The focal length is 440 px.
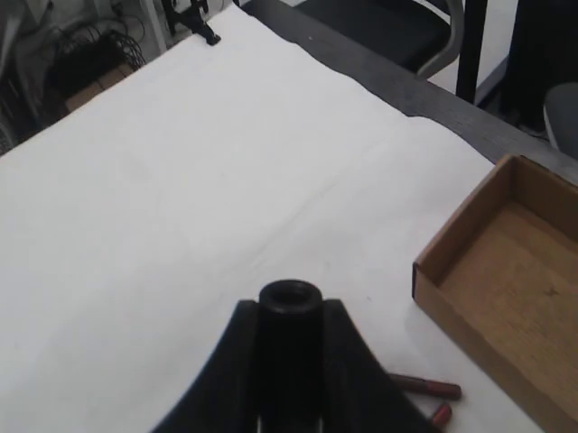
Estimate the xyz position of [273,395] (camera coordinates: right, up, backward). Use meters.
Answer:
(-0.004, -0.046, -0.104)

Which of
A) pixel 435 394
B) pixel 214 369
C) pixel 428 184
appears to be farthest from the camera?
pixel 428 184

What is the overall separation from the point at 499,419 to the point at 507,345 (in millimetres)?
47

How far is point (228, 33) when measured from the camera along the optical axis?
26.99 inches

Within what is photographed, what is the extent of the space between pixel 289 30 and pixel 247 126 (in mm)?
223

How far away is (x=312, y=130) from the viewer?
505mm

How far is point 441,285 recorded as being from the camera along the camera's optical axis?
34.4cm

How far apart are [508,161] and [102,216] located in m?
0.382

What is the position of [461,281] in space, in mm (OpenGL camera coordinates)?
(131, -65, -345)

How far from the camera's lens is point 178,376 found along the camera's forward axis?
333 mm

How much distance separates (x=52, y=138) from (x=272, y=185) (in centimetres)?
30.0

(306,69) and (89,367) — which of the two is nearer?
(89,367)

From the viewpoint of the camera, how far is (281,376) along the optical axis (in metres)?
0.103

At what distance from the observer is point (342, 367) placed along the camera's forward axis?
0.294 ft

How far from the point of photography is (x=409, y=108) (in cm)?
50.9

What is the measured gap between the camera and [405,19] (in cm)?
112.5

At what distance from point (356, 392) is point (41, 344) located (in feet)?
1.200

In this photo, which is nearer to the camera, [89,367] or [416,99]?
[89,367]

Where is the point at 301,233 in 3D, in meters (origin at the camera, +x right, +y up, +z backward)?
(0.009, -0.033, -0.408)

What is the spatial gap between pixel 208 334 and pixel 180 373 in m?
0.034

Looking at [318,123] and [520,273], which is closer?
[520,273]

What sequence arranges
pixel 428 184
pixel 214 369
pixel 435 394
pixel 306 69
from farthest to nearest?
pixel 306 69
pixel 428 184
pixel 435 394
pixel 214 369

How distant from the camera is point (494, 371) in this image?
0.965 feet
